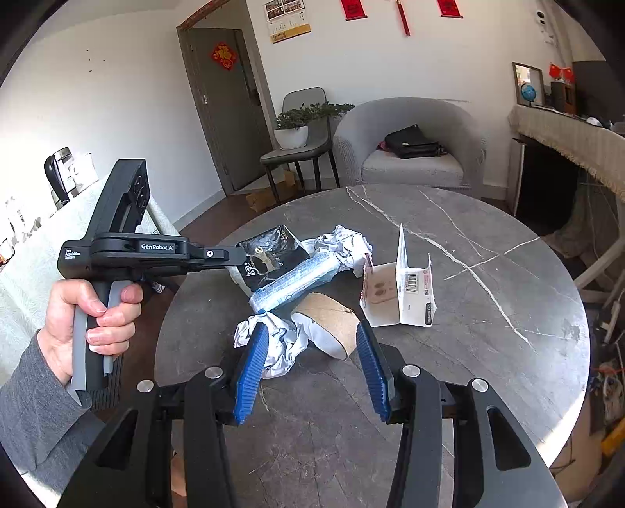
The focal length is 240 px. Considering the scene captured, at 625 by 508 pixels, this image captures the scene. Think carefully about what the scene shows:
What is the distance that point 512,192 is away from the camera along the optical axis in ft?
3.50

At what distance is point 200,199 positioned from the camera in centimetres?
213.0

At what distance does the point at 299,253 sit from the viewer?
22.9 cm

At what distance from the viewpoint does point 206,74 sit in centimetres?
168.6

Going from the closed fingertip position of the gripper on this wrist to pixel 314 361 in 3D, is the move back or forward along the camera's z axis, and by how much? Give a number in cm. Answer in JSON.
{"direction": "forward", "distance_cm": 4.1}

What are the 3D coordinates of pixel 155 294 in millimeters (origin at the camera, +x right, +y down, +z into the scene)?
(-947, 185, 1219)

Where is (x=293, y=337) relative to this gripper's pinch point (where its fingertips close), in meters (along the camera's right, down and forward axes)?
(-0.014, 0.016, 0.035)

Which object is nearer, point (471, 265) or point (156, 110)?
point (471, 265)

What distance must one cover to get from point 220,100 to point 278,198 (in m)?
1.51

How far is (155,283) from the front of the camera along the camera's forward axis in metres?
1.18

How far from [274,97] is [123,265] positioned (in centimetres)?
187.2

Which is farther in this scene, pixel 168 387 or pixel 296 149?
pixel 296 149

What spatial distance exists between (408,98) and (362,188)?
123.8 cm

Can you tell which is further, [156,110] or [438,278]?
[156,110]

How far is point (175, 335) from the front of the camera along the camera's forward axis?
217 mm

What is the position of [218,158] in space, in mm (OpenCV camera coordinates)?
(-953, -1070, 2161)

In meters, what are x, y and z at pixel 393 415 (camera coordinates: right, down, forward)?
(0.026, 0.049, 0.062)

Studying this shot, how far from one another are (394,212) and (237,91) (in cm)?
272.3

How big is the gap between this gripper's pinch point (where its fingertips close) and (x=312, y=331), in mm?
28

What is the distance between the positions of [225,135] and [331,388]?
2622 millimetres

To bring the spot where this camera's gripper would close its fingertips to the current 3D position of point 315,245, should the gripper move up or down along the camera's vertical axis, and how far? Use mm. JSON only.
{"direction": "up", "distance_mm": 55}

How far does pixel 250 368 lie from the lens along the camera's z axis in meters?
0.08

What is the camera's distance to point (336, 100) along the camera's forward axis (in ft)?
4.49

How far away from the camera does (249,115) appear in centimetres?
231.4

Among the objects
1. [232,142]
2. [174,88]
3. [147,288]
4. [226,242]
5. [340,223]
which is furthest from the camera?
[232,142]

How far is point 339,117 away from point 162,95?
161.6 centimetres

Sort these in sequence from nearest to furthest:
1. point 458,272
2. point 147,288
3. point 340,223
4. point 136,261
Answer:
point 136,261
point 458,272
point 340,223
point 147,288
